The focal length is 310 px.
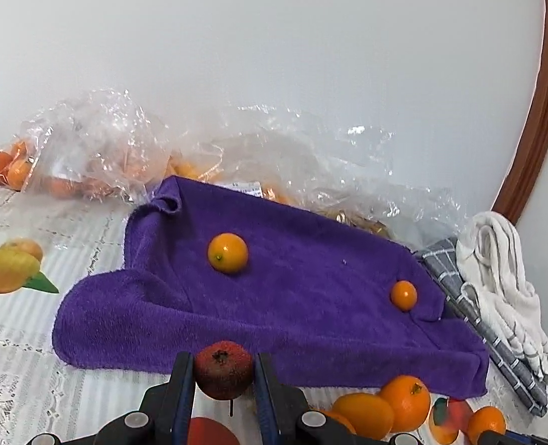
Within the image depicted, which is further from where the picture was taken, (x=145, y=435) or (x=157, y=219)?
(x=157, y=219)

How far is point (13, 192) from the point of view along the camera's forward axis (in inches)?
9.77

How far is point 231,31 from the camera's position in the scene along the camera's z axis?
36.7 centimetres

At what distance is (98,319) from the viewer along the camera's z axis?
13.5 centimetres

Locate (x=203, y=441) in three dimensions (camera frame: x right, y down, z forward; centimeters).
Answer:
(-3.3, 11.0, 12.4)

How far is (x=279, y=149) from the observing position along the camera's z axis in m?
0.404

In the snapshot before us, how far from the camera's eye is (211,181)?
343 mm

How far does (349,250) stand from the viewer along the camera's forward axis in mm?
384

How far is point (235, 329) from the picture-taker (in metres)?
0.157

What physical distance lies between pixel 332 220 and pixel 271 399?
12.30 inches

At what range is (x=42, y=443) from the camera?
0.146 ft

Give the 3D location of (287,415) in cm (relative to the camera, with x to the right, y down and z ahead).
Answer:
(0.5, 5.2, 7.3)

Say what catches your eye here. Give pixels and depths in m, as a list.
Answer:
- dark red fruit (223,369): 0.100 m

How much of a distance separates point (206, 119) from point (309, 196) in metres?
0.165

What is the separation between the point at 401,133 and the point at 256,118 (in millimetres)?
260

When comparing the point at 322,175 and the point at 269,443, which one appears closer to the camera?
the point at 269,443

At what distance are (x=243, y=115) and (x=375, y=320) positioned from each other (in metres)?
0.299

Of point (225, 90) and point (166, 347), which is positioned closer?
point (166, 347)
